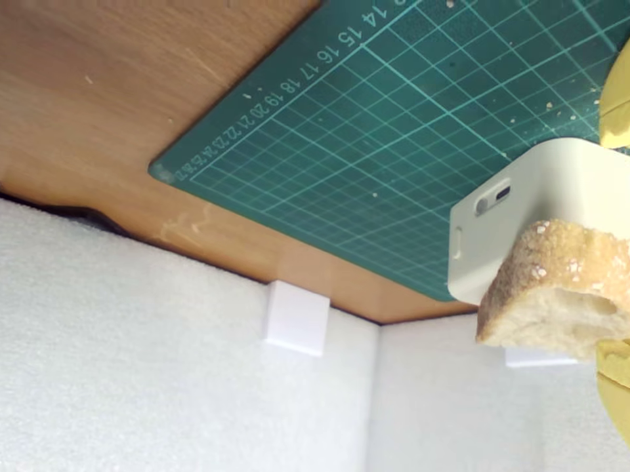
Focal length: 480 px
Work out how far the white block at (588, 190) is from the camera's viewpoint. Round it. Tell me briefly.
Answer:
About 24 cm from the camera.
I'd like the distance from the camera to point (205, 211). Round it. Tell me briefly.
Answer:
41 cm.
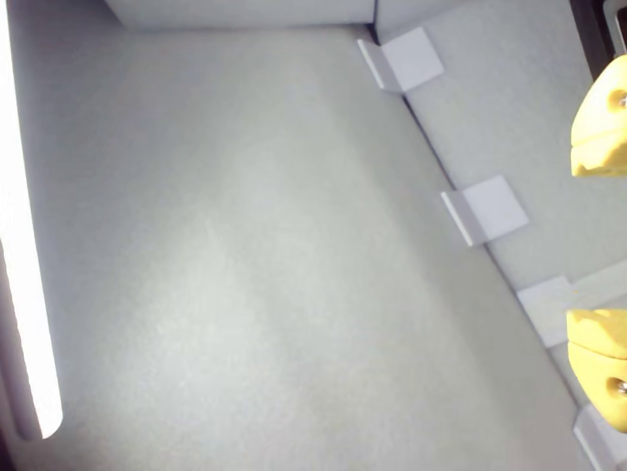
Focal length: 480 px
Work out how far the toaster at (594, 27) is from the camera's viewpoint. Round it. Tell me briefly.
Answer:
About 52 cm from the camera.
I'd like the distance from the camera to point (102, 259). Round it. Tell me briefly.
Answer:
35 cm.
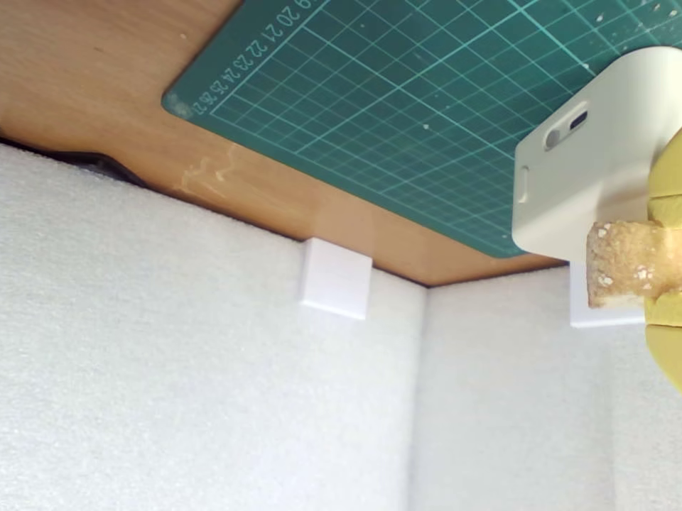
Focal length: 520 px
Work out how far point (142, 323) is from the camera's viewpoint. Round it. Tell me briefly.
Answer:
About 43 cm from the camera.
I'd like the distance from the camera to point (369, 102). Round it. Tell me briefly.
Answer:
30 cm.
